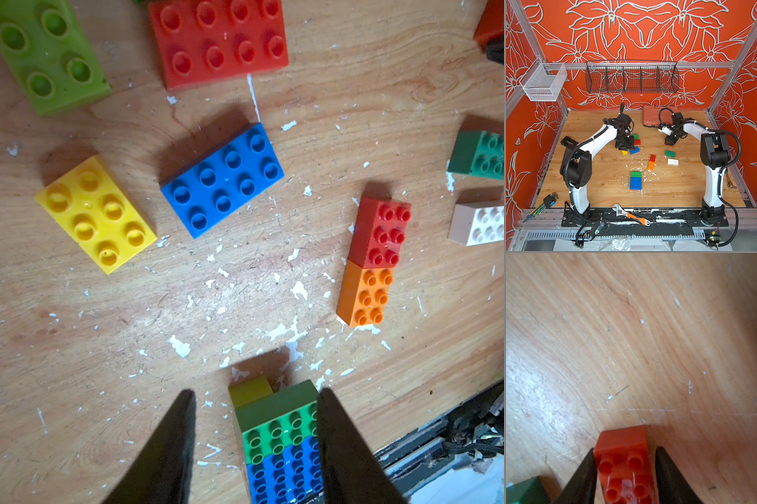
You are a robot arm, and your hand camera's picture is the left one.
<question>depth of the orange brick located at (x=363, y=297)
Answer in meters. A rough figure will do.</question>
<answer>I'd estimate 0.22 m.</answer>
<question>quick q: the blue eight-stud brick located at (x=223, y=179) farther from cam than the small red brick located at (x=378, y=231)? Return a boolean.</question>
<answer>False</answer>
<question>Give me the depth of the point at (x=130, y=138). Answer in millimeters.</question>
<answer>The point at (x=130, y=138) sits about 150 mm away.</answer>
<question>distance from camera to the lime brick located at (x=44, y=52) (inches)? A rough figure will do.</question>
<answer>Roughly 4 in from the viewpoint.</answer>
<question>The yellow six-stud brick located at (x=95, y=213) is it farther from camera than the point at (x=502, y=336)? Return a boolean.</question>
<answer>False</answer>
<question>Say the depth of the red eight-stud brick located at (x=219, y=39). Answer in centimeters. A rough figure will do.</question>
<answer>The red eight-stud brick located at (x=219, y=39) sits about 13 cm away.</answer>
